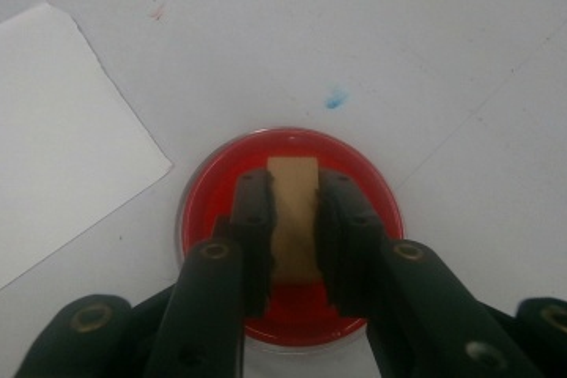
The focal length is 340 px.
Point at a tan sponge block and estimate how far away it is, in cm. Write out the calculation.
Location: (293, 213)
Opposite edges: (292, 157), (296, 283)
Size in the image = √((296 - 292)² + (283 - 157)²) = 126 px
Actual size ≈ 3.9 cm
Distance = focal length × actual size / size in the image = 340 × 3.9 / 126 = 10.5 cm
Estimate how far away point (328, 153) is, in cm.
13.0
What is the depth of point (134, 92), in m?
0.148
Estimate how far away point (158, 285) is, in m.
0.120
